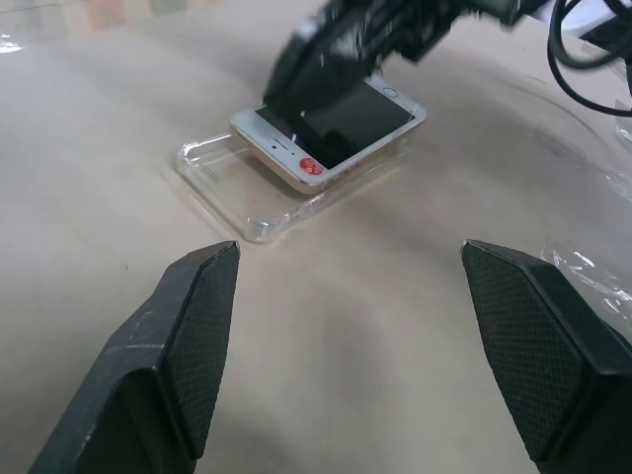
[request] Quick one: depth of the surface at (22, 308), in cm? Round it. Number only.
[reply] 11
[request] Range to the surface at (320, 63), in cm? Round it. Number only.
[reply] 15
[request] What's the range from the camera to the surface at (595, 187), in cm? Round it. Number only.
[reply] 26
